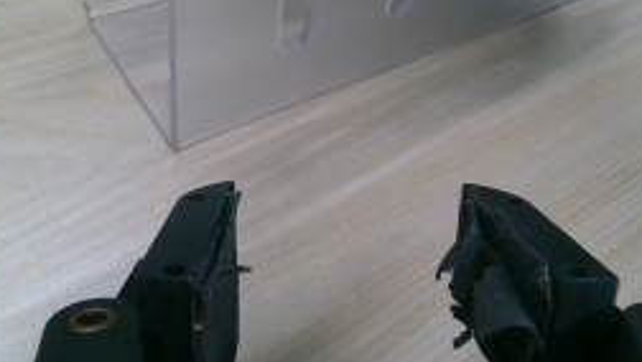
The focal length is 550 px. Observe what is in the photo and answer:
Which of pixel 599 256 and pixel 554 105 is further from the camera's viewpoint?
pixel 554 105

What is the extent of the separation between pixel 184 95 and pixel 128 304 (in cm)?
8.1

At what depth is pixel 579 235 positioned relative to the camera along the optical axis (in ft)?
0.563

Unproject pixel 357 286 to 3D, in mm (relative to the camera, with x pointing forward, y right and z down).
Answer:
(146, 10, 28)

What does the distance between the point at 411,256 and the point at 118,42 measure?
0.384ft

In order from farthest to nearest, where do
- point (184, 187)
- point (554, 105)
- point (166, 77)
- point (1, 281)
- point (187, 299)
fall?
point (554, 105) → point (166, 77) → point (184, 187) → point (1, 281) → point (187, 299)

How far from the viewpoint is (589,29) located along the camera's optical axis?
243 millimetres

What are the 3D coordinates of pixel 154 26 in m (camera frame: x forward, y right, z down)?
(0.188, -0.057, -0.053)

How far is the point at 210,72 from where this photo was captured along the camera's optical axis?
141 millimetres

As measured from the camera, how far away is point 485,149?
0.186 m

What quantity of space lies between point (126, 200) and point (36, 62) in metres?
0.060

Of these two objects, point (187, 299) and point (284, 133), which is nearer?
point (187, 299)

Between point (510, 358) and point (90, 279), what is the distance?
0.323 feet

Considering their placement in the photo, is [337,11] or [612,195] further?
[612,195]

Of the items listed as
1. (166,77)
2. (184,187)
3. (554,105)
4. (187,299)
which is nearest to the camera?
(187,299)

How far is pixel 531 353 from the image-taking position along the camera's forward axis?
78mm

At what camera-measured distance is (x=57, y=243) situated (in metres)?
0.136

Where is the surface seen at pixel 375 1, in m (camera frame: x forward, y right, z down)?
(0.161, 0.016, -0.052)

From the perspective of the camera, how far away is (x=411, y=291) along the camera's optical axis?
0.487ft

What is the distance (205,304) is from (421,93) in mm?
140

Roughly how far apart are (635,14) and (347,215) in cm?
18.9

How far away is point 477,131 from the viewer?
7.50 inches

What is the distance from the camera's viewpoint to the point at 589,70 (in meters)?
0.225
